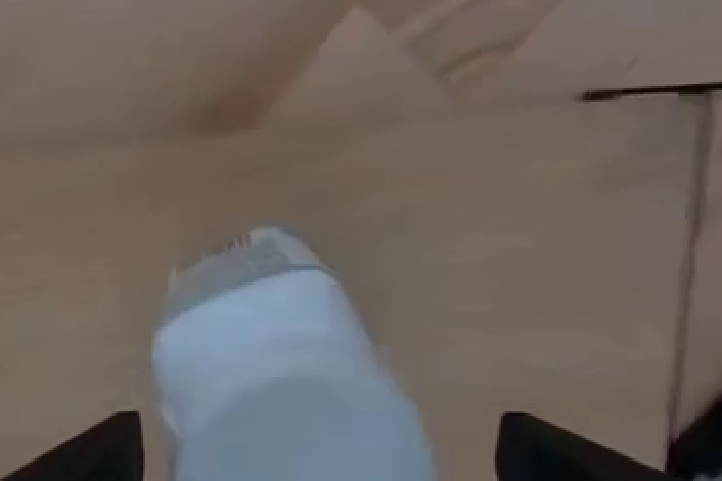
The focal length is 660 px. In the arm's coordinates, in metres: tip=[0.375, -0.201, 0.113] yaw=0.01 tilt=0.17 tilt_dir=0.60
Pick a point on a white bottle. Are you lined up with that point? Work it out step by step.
White bottle: at (299, 459)
Going straight down, the gripper lands at: (327, 446)
Error right in the picture ~ -0.007 m
Error up in the picture ~ 0.004 m
Picture right, in the arm's axes = (cos(yaw), sin(yaw)) = (cos(0.01), sin(0.01)) = (1.000, 0.010)
Picture up, in the arm's axes = (-sin(yaw), cos(yaw)) = (-0.010, 1.000)
Move = error right * picture right + error up * picture up = -0.007 * (1.000, 0.010) + 0.004 * (-0.010, 1.000) = (-0.007, 0.004) m
Goal = tip + move = (0.375, -0.201) + (-0.007, 0.004) = (0.368, -0.197) m
Distance to move = sqrt((-0.007)**2 + 0.004**2) = 0.008 m
Lined up (within 0.02 m)? 0.008 < 0.02, so yes
